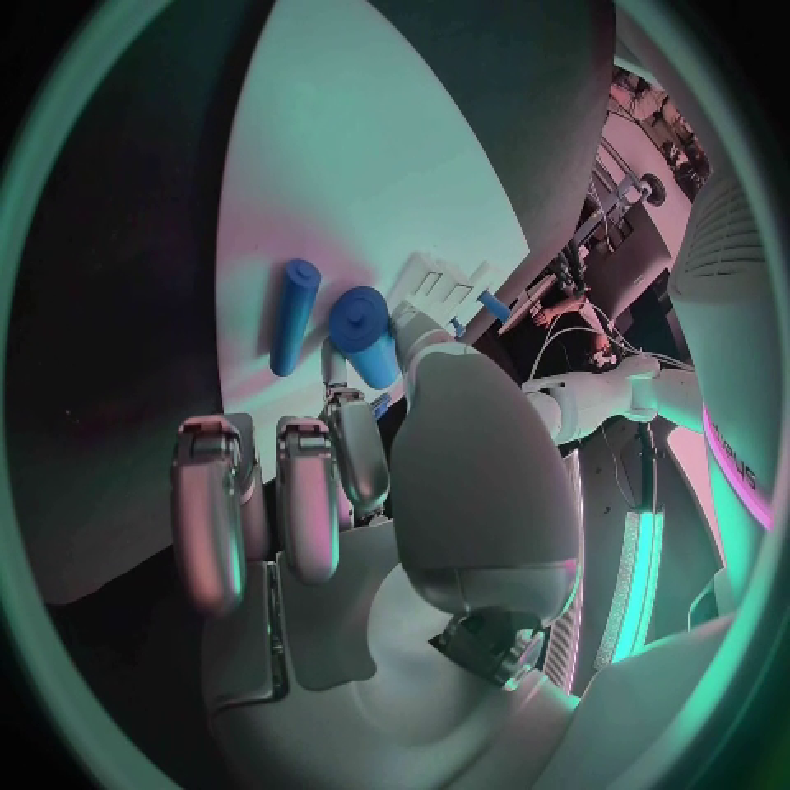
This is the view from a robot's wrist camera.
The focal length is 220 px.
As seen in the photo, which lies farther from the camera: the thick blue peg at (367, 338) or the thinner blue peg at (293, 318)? Farther: the thick blue peg
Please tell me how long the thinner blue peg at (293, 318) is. My estimate is 0.049 m.
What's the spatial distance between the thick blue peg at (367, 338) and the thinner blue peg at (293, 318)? That's roughly 0.047 m.
